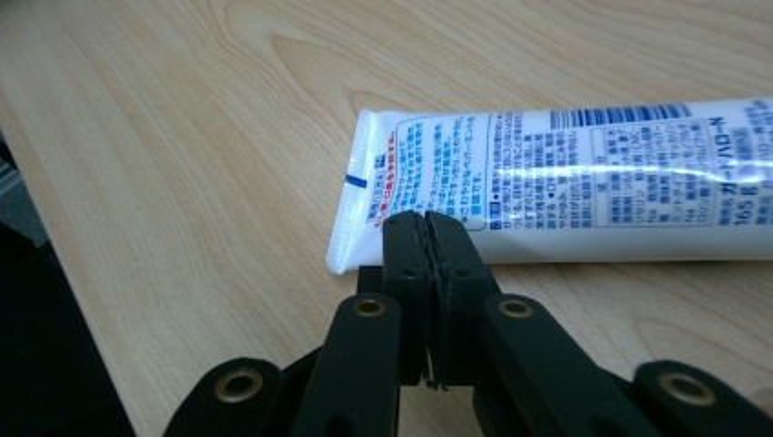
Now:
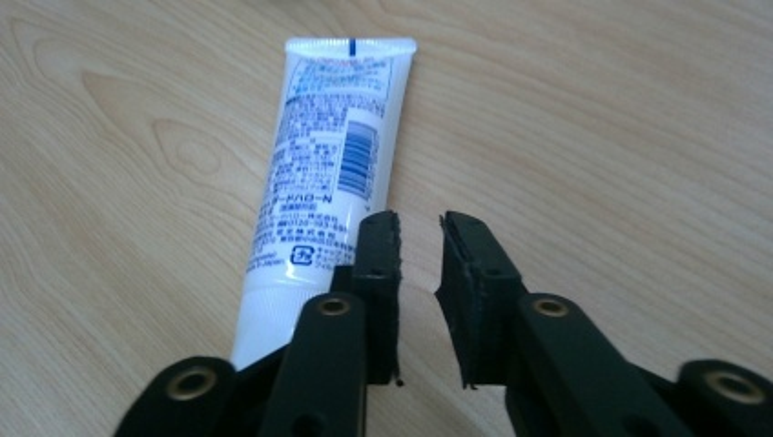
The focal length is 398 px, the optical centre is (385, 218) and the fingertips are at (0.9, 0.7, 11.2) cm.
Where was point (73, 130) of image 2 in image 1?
[265, 97]
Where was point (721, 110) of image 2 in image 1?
out of view
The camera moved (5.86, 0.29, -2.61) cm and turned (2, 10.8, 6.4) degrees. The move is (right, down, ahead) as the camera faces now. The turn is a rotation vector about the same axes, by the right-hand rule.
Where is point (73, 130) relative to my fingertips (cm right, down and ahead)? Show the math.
Same point in image 1: (265, 97)
Lens distortion: small
With the camera's turn undone = (265, 97) rotated by (-2, -10.8, -6.4) degrees = (166, 122)
Parallax in x = 166 - 73 = 93 px
Pixels from centre = 166 - 385 = -219 px
Depth = (focal length * move right - pixels from centre * move ahead) / parallax = (398 * 5.86 - (-219) * (-2.61)) / 93 = (2332.28 - 571.59) / 93 = 1760.69 / 93 = 18.9 cm
Right of the camera ~ -15.0 cm
Down from the camera ~ -4.2 cm
Offset = (right, down, depth) - fingertips = (-15.0, -4.2, 18.9) - (0.9, 0.7, 11.2) = (-15.9, -4.9, 7.7) cm
Is that point where the fingertips would close? no
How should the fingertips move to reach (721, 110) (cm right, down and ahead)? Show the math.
Same point in image 1: out of view, so can't triangulate
Estimated depth ~ 16.6 cm
Right of the camera ~ 14.2 cm
Down from the camera ~ -4.6 cm
Offset = (right, down, depth) - fingertips = (14.2, -4.6, 16.6) - (0.9, 0.7, 11.2) = (13.3, -5.3, 5.4) cm
Is that point where the fingertips would close? no
